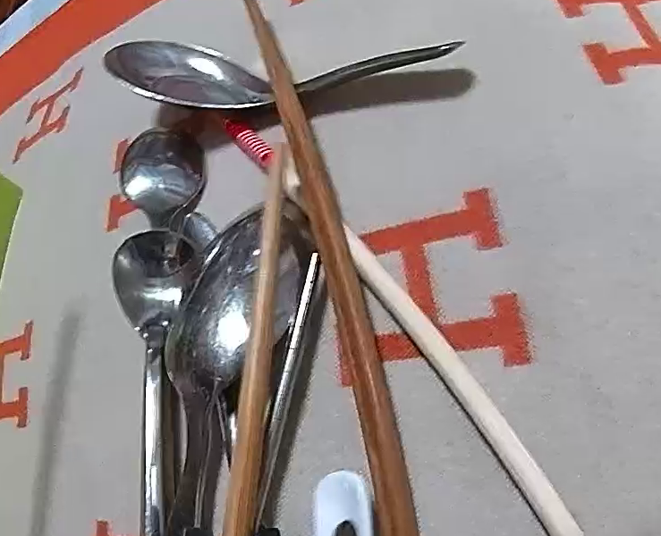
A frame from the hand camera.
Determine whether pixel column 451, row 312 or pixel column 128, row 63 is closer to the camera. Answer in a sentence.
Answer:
The nearer one is pixel column 451, row 312.
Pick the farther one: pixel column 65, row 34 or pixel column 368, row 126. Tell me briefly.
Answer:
Pixel column 65, row 34, I'd say.
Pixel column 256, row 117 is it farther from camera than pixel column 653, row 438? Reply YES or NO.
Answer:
YES.
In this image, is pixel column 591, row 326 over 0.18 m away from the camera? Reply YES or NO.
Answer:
NO.
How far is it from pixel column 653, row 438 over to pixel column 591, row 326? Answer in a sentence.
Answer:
The distance is about 0.027 m.
